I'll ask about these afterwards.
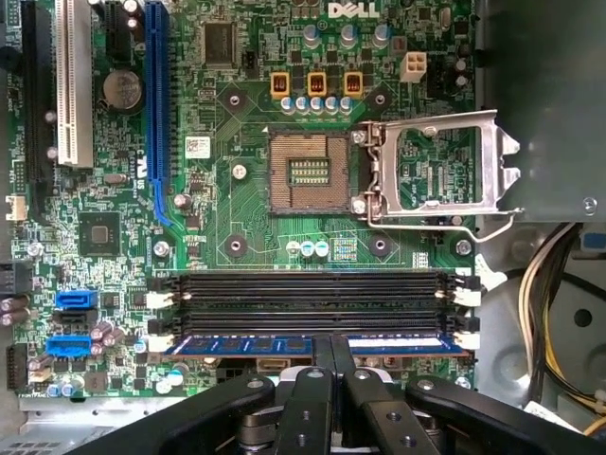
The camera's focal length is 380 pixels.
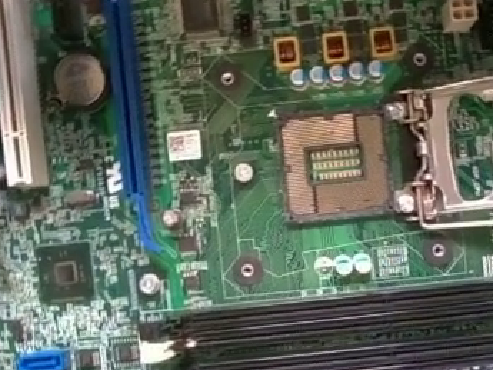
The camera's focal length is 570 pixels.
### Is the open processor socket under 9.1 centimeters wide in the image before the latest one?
yes

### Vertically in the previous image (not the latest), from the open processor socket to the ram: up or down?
down

